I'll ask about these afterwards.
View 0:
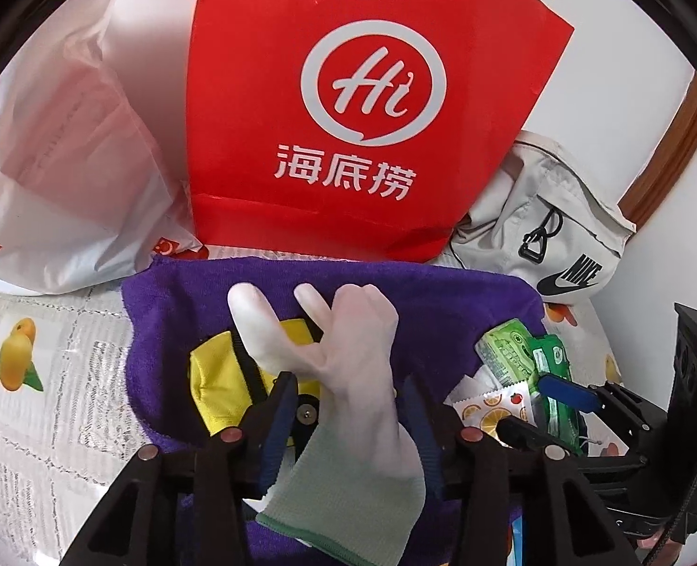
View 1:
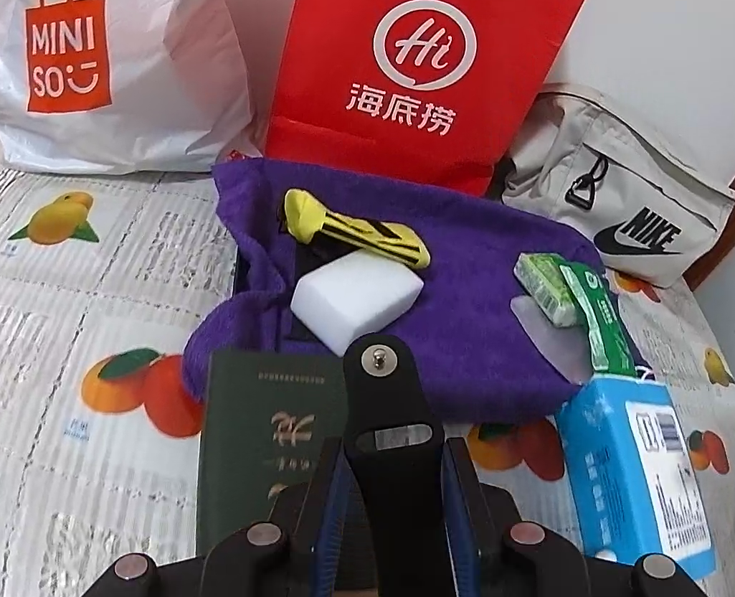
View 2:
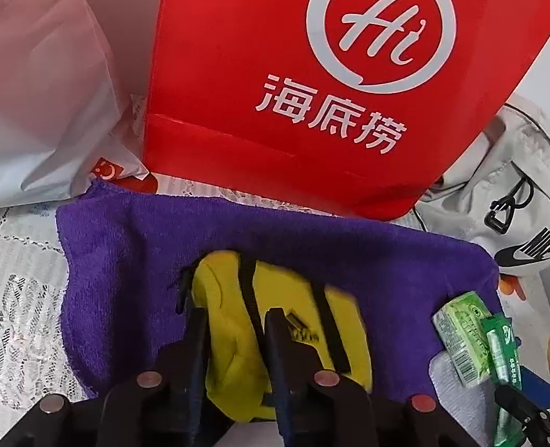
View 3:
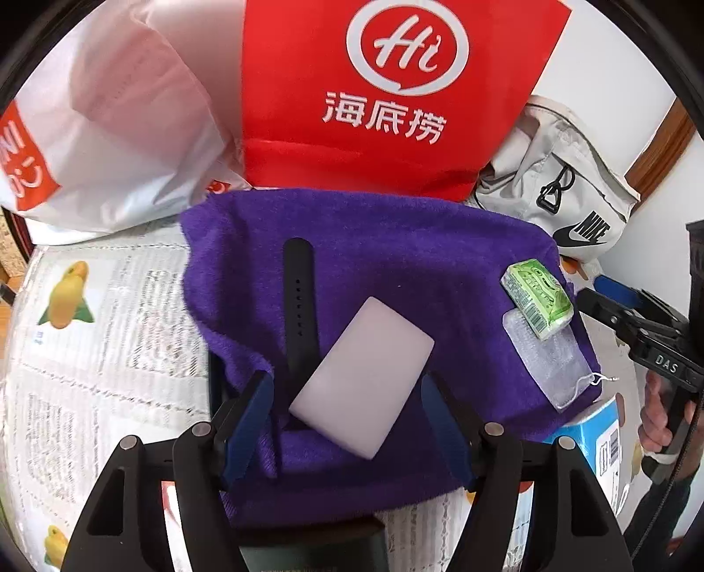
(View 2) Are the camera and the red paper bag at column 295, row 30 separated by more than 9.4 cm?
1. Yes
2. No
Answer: 1
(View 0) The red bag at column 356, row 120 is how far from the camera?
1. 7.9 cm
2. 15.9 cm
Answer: 2
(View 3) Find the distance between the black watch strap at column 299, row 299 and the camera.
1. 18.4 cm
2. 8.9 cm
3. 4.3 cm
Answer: 1
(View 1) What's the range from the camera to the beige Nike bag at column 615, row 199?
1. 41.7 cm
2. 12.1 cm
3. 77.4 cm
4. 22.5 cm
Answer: 1
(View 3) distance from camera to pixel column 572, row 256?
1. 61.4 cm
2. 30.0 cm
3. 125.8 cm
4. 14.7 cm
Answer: 2
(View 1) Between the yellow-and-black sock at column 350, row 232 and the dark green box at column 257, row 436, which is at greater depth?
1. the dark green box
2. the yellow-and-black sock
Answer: 2
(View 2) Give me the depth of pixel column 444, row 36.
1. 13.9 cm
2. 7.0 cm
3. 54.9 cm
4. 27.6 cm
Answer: 1
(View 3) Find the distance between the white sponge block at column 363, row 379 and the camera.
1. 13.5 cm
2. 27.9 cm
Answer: 1
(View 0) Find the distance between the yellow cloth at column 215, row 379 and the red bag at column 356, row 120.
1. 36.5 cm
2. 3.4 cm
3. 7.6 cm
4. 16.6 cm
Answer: 4
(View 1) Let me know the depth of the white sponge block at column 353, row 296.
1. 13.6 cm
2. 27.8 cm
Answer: 2
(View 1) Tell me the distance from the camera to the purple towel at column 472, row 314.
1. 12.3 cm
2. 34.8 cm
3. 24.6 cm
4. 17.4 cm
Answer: 2
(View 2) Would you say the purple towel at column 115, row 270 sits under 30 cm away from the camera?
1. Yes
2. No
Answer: 1
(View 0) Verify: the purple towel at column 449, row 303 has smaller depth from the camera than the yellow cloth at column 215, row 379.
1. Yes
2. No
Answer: 2
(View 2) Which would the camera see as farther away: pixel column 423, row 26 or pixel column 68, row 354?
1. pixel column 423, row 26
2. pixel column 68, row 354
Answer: 1
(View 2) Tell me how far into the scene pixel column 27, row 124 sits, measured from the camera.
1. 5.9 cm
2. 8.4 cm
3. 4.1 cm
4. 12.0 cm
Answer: 4
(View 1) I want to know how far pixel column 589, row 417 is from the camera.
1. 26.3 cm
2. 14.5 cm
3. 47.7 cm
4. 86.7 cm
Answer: 1
